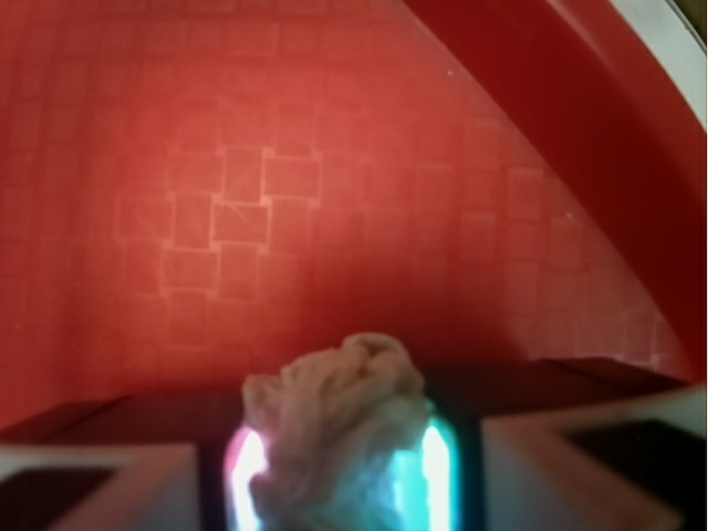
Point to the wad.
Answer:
(337, 425)

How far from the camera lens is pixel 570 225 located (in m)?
0.07

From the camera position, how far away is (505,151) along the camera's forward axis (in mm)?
65

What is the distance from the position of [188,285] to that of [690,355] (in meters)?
0.10

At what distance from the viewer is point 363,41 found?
63mm

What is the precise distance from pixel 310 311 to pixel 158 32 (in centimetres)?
5.7

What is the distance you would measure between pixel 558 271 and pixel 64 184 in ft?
0.30

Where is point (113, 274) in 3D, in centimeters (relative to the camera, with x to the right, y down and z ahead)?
(-3.9, 0.1, 6.3)

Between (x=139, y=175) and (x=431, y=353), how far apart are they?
0.06 m

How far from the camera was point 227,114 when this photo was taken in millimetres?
63

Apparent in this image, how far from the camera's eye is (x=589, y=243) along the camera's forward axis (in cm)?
6.6

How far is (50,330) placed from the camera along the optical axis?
0.205ft

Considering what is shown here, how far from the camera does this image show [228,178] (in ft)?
0.21

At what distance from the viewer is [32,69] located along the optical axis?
6.1 cm

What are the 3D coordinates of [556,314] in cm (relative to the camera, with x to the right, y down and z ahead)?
(4.1, 0.8, 6.6)
